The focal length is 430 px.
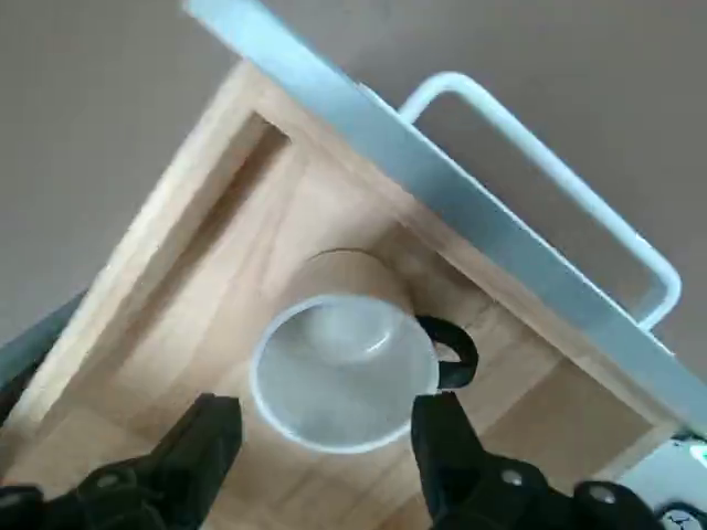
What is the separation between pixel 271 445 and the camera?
1.112ft

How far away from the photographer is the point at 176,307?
0.307 metres

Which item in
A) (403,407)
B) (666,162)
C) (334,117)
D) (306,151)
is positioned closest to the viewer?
(334,117)

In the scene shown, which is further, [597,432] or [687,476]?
[687,476]

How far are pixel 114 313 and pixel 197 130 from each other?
0.103 m

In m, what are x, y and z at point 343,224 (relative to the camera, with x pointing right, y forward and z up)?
(-0.009, 0.289, 0.030)

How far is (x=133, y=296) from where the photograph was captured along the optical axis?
232mm

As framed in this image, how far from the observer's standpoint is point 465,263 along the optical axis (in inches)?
7.86

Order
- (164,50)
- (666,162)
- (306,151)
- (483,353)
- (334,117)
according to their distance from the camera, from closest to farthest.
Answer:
1. (334,117)
2. (306,151)
3. (483,353)
4. (164,50)
5. (666,162)

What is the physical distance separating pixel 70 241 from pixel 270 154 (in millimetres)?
317

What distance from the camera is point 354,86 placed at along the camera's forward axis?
0.133 metres

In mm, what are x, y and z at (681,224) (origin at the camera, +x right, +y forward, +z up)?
(353, 462, 49)

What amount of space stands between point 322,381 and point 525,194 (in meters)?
0.303

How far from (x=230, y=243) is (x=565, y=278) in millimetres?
214

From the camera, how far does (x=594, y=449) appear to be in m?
0.257

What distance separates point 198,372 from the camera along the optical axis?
12.81 inches

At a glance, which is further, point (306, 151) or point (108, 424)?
point (108, 424)

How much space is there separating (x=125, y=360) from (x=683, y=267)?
0.572m

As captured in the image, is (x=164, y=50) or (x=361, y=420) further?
(x=164, y=50)

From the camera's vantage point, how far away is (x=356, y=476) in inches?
13.72

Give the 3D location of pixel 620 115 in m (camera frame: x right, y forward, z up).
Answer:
(0.262, 0.422, 0.154)

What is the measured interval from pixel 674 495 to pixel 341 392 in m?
0.442

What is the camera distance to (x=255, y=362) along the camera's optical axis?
213mm
